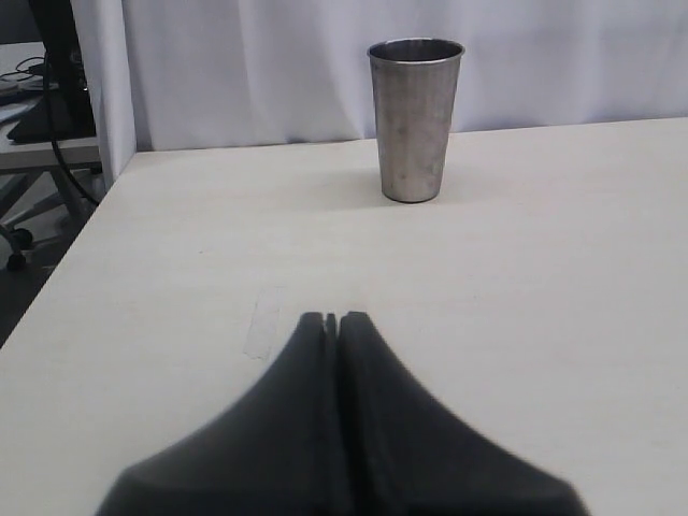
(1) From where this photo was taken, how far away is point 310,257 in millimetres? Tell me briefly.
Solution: Depth: 483 mm.
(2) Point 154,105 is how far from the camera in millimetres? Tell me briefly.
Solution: It's 649 mm away.
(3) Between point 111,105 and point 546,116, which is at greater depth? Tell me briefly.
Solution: Point 546,116 is the farther one.
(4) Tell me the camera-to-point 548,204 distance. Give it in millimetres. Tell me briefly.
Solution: It's roughly 530 mm from the lens.
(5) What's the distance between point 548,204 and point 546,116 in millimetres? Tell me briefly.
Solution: Roughly 221 mm in a straight line.
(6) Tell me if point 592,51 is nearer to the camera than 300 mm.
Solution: No.
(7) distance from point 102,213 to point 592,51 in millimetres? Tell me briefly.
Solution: It's about 606 mm.
